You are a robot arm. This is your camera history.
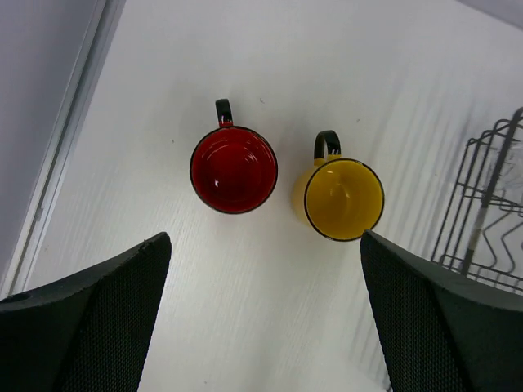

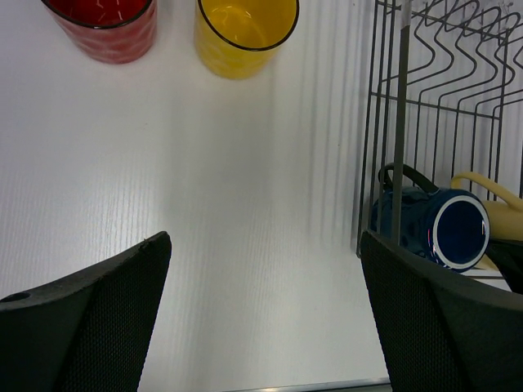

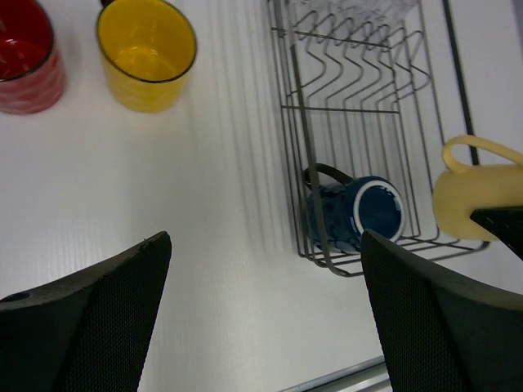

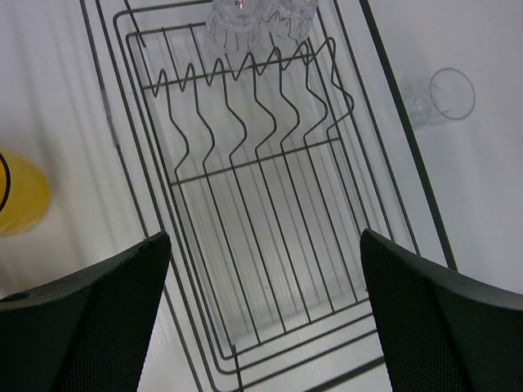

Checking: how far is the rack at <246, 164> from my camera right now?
Approximately 37.1 centimeters.

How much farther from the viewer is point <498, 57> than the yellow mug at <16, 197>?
Approximately 21.7 centimeters.

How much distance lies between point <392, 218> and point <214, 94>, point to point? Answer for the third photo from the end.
Approximately 21.9 centimeters.

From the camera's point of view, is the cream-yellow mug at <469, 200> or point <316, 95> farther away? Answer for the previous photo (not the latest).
Point <316, 95>.

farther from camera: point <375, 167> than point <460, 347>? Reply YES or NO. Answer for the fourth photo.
YES.

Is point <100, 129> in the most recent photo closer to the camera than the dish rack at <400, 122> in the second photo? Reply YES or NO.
NO.

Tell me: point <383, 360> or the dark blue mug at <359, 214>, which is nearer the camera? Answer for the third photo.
The dark blue mug at <359, 214>.

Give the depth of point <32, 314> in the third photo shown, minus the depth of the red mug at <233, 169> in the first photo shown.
-33.1 centimeters.

